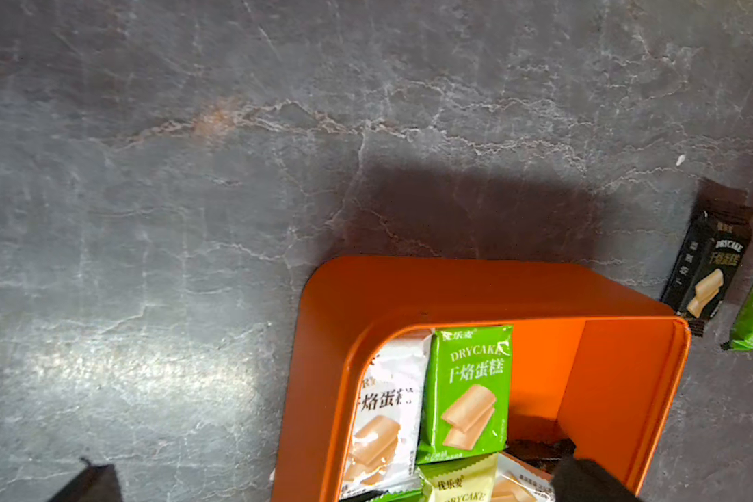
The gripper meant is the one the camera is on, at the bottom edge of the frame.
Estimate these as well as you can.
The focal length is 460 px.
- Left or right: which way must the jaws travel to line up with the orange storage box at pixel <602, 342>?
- I'm going with right.
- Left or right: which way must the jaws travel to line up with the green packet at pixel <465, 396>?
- I'm going with right.
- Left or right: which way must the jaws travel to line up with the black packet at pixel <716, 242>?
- I'm going with right.
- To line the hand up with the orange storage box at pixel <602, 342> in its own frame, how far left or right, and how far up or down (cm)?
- You'd move 15.4 centimetres right and 9.3 centimetres down.
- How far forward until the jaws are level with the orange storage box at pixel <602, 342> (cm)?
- Looks like 15.1 centimetres.
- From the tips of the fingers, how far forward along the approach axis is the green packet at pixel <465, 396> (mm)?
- It's 98 millimetres.
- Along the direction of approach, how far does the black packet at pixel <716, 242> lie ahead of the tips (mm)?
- 190 millimetres ahead.
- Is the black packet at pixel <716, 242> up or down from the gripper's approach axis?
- To aim directly at the black packet at pixel <716, 242>, the end effector must shift, in its own frame, down.
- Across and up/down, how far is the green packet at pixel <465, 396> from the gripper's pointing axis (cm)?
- Move the gripper 5.9 centimetres right and 7.8 centimetres down.
